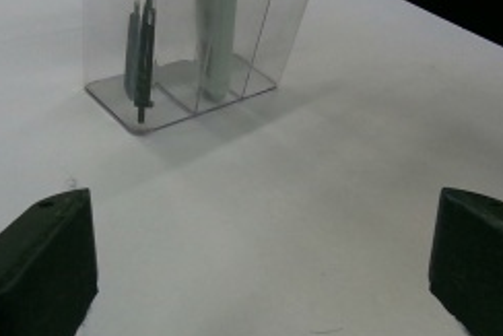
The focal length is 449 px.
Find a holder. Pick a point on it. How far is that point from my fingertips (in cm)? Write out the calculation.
Where the fingertips would meet: pixel (266, 211), depth ≈ 11.4 cm
Holder: pixel (188, 25), depth ≈ 22.1 cm
Forward = object depth − fingertip depth = 22.1 − 11.4 = 10.7 cm
Right of the fingertips ≈ -2.9 cm
Down from the fingertips ≈ -8.5 cm
Distance = √(forward² + right² + down²) = √(10.7² + (-2.9)² + (-8.5)²) = 14.0 cm
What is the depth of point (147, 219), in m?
0.21
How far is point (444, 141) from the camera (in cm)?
32.2
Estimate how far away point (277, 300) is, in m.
0.19
